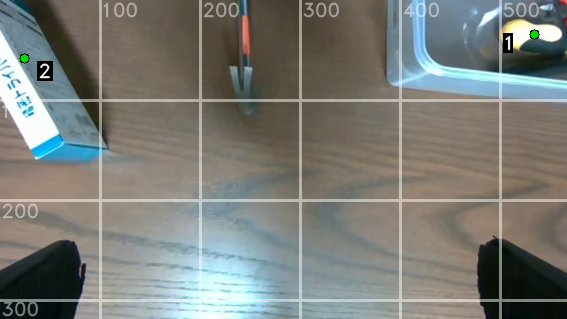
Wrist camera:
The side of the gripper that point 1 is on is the right.
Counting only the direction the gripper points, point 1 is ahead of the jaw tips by 274 mm.
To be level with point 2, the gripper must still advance 181 mm.
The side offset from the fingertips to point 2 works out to 184 mm left.
